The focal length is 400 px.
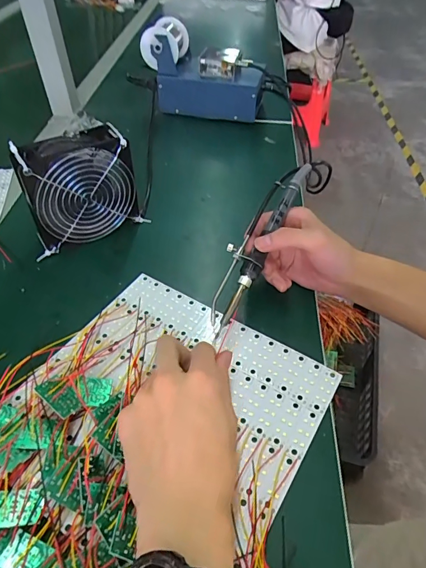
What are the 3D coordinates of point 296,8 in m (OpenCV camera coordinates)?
(0.369, -1.225, 1.764)

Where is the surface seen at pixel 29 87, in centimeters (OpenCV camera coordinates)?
(-32.2, -34.6, 70.0)

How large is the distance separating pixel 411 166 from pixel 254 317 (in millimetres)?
2133

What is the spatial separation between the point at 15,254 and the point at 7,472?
0.259 metres

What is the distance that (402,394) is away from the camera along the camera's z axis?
1.132 metres

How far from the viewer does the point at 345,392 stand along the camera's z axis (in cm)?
114.3

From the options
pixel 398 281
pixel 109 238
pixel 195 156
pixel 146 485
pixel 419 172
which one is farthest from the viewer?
pixel 419 172

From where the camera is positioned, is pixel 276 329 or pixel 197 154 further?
pixel 197 154

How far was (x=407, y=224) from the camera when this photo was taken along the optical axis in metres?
1.797

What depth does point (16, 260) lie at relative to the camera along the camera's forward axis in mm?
466

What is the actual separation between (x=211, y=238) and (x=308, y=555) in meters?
0.354

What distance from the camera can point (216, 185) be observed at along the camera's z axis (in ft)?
1.898

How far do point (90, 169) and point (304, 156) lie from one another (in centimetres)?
38.8

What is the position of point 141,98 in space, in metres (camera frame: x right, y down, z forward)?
(-0.125, -0.323, 0.694)

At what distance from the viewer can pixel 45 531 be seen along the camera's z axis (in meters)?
0.273

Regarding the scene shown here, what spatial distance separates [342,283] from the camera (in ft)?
1.361

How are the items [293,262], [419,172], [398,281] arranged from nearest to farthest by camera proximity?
[398,281] → [293,262] → [419,172]

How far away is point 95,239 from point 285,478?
33.6cm

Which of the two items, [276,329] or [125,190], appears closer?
[276,329]

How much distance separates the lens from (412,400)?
1125 mm

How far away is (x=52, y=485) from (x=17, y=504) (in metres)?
0.027

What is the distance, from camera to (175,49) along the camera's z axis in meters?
0.661

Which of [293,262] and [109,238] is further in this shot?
[109,238]
